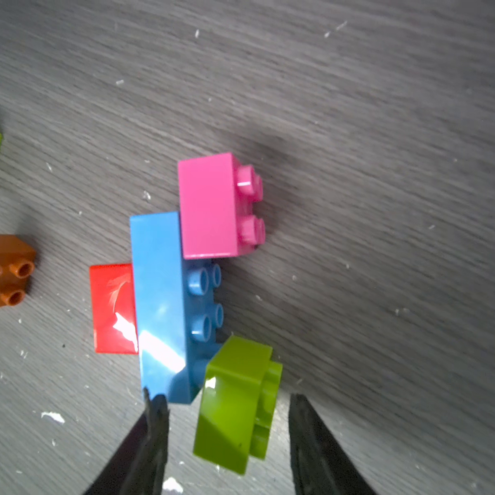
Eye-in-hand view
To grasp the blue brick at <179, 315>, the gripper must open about 3.2 cm.
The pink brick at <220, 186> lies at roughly 8.8 cm from the camera.
